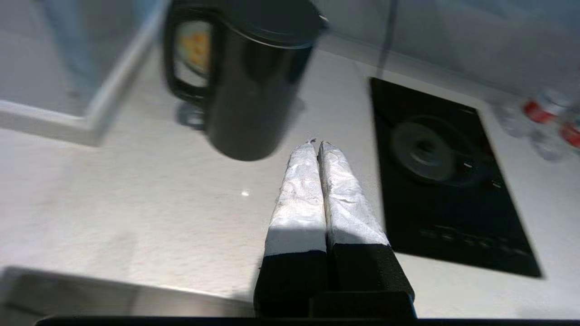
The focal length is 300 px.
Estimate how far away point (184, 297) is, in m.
0.361
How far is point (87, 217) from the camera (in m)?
0.376
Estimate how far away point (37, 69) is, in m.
0.337
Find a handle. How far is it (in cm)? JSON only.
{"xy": [184, 14], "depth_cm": 31.5}
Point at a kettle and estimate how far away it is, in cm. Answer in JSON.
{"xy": [238, 42], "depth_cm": 32.4}
